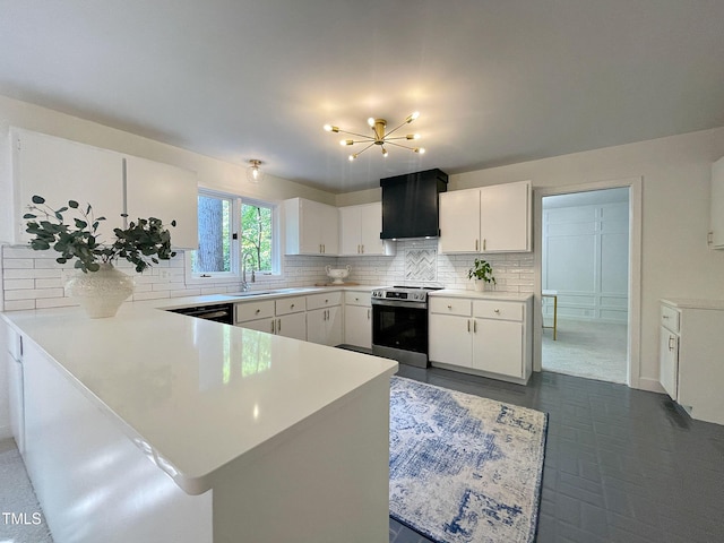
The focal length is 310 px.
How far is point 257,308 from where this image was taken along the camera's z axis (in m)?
3.13

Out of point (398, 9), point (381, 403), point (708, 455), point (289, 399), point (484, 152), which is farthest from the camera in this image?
point (484, 152)

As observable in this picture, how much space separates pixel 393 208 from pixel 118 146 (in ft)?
9.48

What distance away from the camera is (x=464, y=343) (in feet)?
11.0

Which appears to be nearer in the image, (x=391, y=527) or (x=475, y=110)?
(x=391, y=527)

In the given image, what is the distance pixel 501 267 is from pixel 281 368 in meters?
3.39

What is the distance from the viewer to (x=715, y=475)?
5.82ft

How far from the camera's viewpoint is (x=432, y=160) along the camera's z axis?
345 cm

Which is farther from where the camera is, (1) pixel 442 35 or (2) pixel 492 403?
(2) pixel 492 403

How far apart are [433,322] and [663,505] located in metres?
2.20

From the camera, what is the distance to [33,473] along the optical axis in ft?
5.41

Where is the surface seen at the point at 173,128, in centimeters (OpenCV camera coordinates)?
(-160, -122, 262)

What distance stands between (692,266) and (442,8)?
3.18 m

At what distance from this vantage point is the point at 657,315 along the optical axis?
2.92 metres

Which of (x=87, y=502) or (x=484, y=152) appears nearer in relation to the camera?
(x=87, y=502)

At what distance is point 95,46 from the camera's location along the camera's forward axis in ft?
5.42

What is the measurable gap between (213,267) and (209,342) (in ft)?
8.36

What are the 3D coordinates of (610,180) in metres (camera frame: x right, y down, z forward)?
(2.48, -0.91, 3.09)

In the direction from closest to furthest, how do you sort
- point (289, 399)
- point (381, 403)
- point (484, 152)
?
point (289, 399)
point (381, 403)
point (484, 152)

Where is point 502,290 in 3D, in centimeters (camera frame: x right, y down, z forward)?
(167, 22, 367)

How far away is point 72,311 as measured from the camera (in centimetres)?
207

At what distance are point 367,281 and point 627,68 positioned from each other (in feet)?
11.8

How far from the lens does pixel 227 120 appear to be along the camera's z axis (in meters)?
2.49
